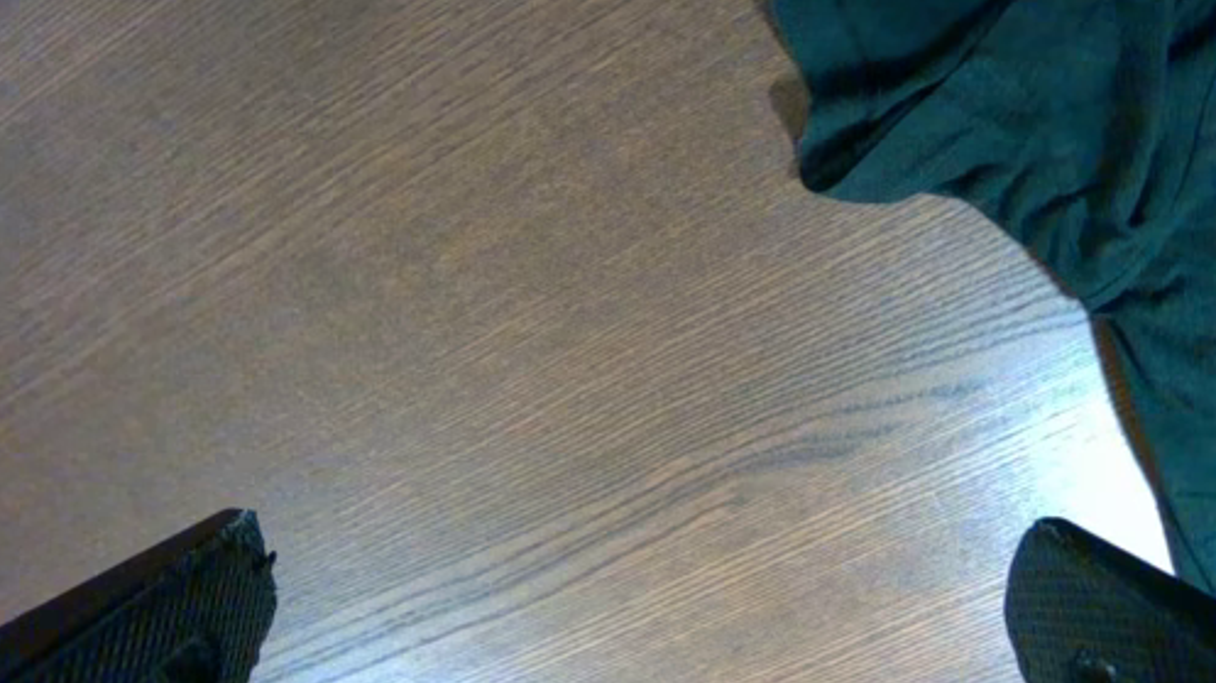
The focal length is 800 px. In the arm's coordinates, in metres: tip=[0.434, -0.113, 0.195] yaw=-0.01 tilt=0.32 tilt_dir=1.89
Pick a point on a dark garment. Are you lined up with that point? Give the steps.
Dark garment: at (1104, 8)
Where the gripper would land: (699, 289)
Offset right in the image ≈ 0.128 m
Offset up in the image ≈ 0.096 m
Image right, in the arm's axes = (cos(yaw), sin(yaw)) = (cos(-0.01), sin(-0.01)) = (1.000, -0.010)
Image up, in the arm's axes = (-sin(yaw), cos(yaw)) = (0.010, 1.000)
Move = offset right × image right + offset up × image up = 0.128 × (1.000, -0.010) + 0.096 × (0.010, 1.000) = (0.129, 0.095) m
New position = tip + move = (0.434, -0.113) + (0.129, 0.095) = (0.563, -0.018) m
Distance to move = √(0.129² + 0.095²) = 0.160 m
Lined up (within 0.02 m)? 0.160 ≥ 0.02, so no
